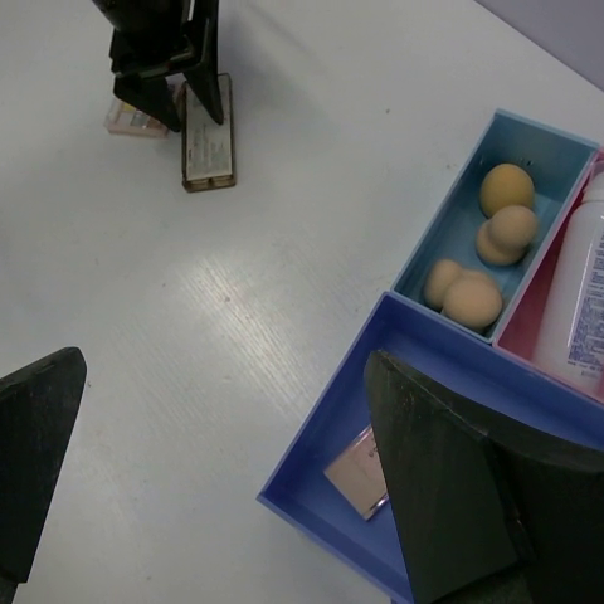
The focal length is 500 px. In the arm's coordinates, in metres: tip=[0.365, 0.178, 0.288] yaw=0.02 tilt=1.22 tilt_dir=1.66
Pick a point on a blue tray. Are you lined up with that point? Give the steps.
Blue tray: pixel (331, 434)
Spot straight below the gripper: (297, 433)
Gap right in the picture ≈ 0.027 m
Gap up in the picture ≈ -0.002 m
Picture right, in the arm's axes = (cos(yaw), sin(yaw)) = (cos(0.02), sin(0.02)) = (1.000, 0.020)
Picture up, in the arm's axes = (-sin(yaw), cos(yaw)) = (-0.020, 1.000)
Move = gap right × picture right + gap up × picture up = 0.027 × (1.000, 0.020) + (-0.002) × (-0.020, 1.000) = (0.027, -0.001) m
Target = tip + move = (0.365, 0.178) + (0.027, -0.001) = (0.392, 0.177) m
Length of the move = √(0.027² + (-0.001)²) = 0.027 m
Lined up (within 0.02 m)? 0.027 ≥ 0.02, so no
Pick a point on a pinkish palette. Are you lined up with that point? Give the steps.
Pinkish palette: pixel (356, 476)
Spot straight below the gripper: (297, 433)
Gap right in the picture ≈ 0.044 m
Gap up in the picture ≈ -0.033 m
Picture right, in the arm's axes = (cos(yaw), sin(yaw)) = (cos(0.02), sin(0.02)) = (1.000, 0.020)
Picture up, in the arm's axes = (-sin(yaw), cos(yaw)) = (-0.020, 1.000)
Move = gap right × picture right + gap up × picture up = 0.044 × (1.000, 0.020) + (-0.033) × (-0.020, 1.000) = (0.045, -0.032) m
Target = tip + move = (0.365, 0.178) + (0.045, -0.032) = (0.410, 0.146) m
Length of the move = √(0.045² + (-0.032)²) = 0.055 m
Lined up (within 0.02 m)? 0.055 ≥ 0.02, so no
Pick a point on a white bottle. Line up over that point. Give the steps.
White bottle: pixel (595, 290)
Spot straight below the gripper: (297, 433)
Gap right in the picture ≈ 0.204 m
Gap up in the picture ≈ 0.083 m
Picture right, in the arm's axes = (cos(yaw), sin(yaw)) = (cos(0.02), sin(0.02)) = (1.000, 0.020)
Picture up, in the arm's axes = (-sin(yaw), cos(yaw)) = (-0.020, 1.000)
Move = gap right × picture right + gap up × picture up = 0.204 × (1.000, 0.020) + 0.083 × (-0.020, 1.000) = (0.202, 0.087) m
Target = tip + move = (0.365, 0.178) + (0.202, 0.087) = (0.567, 0.265) m
Length of the move = √(0.202² + 0.087²) = 0.220 m
Lined up before the move (within 0.02 m)? 0.220 ≥ 0.02, so no
